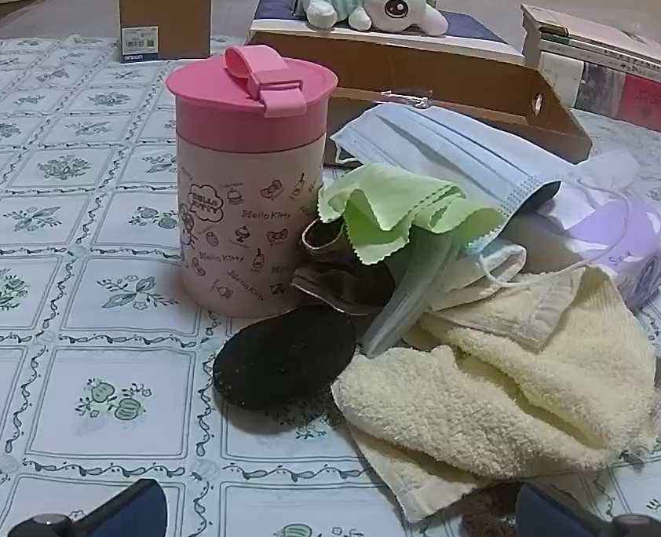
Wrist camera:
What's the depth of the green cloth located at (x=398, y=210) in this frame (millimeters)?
307 mm.
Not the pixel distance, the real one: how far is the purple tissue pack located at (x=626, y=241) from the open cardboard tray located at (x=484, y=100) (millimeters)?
379 mm.
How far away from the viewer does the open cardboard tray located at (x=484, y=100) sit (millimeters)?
662 mm.
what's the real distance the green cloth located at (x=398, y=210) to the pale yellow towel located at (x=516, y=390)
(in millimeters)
111 mm.
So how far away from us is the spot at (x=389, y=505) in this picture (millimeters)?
249 mm.
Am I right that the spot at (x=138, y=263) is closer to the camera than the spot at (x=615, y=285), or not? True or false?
False.
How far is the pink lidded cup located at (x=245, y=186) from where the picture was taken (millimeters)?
300 mm.
